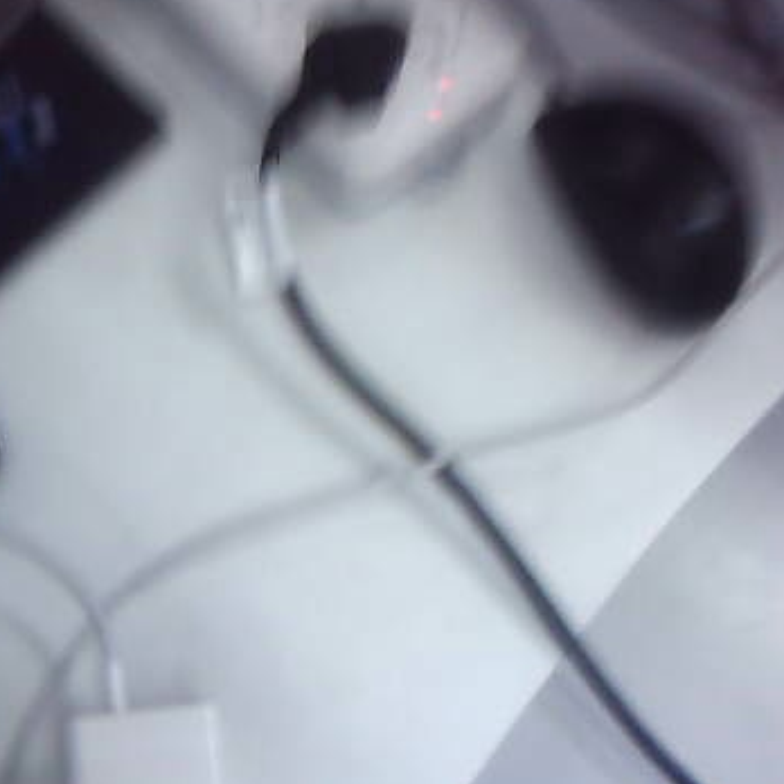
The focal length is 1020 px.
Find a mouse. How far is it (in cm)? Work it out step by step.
Pixel: (649, 192)
Edges: (585, 98), (728, 306)
Apparent size = sqrt((728 - 585)^2 + (306 - 98)^2) = 252 px
Physical size ≈ 9.5 cm
Depth = focal length * physical size / apparent size = 1020 * 9.5 / 252 = 38.5 cm
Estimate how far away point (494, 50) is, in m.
0.39
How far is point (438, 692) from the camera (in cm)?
33.0
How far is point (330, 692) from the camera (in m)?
0.33
